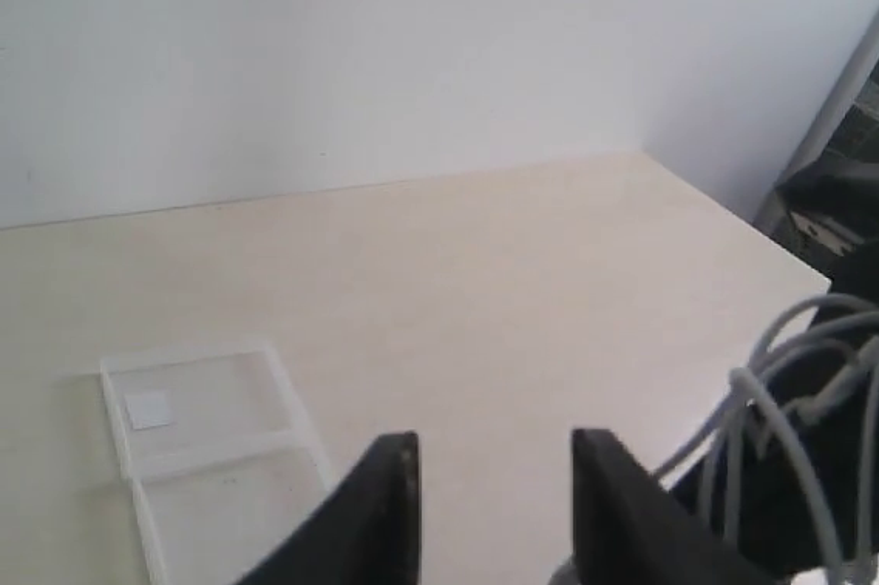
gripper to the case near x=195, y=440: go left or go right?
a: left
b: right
a
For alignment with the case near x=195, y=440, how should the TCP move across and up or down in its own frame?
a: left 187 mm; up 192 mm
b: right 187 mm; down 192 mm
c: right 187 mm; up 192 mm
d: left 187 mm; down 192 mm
d
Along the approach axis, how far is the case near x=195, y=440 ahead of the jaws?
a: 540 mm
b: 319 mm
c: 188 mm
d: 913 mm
b
